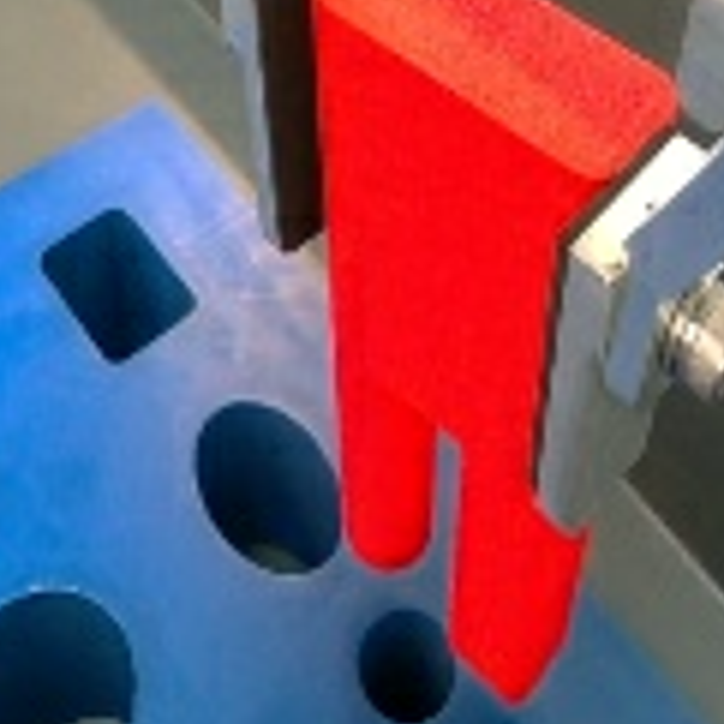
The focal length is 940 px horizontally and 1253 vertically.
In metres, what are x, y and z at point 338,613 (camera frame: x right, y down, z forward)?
(-0.006, 0.045, 0.217)

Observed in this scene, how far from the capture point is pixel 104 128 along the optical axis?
0.305m

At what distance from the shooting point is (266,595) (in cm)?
21.9

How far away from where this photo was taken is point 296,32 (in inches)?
5.47

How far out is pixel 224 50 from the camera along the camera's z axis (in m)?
0.414

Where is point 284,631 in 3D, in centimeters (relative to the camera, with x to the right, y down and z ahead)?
(-1.8, 4.7, 21.4)

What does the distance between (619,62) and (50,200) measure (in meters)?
0.210

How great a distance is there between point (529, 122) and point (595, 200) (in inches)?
0.43

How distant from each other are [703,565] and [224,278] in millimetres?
159

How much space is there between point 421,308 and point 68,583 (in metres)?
0.119

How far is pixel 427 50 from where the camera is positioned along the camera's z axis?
123 millimetres

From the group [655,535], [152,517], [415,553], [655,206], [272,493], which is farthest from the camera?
[655,535]

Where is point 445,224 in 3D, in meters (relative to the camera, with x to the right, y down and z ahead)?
(0.012, -0.014, 0.130)

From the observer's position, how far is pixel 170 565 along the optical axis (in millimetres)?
223

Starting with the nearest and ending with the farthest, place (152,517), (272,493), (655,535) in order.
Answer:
(152,517), (272,493), (655,535)

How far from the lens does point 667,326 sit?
0.107m

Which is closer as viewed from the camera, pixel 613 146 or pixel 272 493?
pixel 613 146

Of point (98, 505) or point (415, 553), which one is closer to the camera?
point (415, 553)

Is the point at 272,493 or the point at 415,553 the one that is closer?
the point at 415,553

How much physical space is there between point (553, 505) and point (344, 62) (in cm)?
5.4

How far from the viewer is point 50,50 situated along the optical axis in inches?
16.21

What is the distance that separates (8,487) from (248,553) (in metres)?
0.075

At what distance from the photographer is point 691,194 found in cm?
9.9
